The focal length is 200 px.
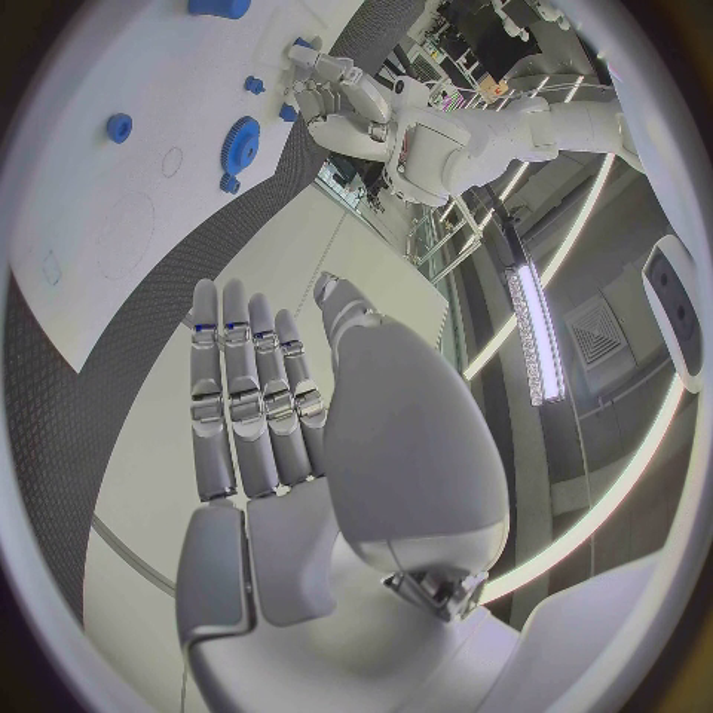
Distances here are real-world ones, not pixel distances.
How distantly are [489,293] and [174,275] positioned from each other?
130.41 inches

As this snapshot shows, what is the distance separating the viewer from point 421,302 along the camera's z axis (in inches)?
55.19

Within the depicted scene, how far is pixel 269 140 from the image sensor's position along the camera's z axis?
0.23 metres

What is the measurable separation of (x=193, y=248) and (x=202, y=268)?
6.8 centimetres

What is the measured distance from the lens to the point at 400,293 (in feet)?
4.51

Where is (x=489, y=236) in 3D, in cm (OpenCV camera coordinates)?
(231.8, -160.0, 263.9)

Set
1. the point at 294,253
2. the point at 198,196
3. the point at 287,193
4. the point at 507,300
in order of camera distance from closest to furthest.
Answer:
1. the point at 198,196
2. the point at 287,193
3. the point at 294,253
4. the point at 507,300

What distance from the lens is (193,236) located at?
0.21 m

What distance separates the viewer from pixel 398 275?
1.35 meters

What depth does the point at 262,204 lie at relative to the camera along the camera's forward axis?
381mm

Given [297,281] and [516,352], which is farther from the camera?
[516,352]

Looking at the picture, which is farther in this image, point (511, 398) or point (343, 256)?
point (511, 398)

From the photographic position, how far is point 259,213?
397 millimetres

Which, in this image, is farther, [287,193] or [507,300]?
[507,300]

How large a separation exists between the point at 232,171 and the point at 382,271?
4.128ft

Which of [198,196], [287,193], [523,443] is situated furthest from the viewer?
[523,443]

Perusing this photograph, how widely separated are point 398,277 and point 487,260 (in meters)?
2.35

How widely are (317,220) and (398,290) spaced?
0.69m

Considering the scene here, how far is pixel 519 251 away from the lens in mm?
512

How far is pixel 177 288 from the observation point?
23.2 centimetres

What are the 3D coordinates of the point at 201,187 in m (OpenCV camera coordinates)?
(-0.170, -0.156, 0.163)

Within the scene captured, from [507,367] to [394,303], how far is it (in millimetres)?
1815

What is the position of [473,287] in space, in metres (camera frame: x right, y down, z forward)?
(1.959, -0.889, 2.774)
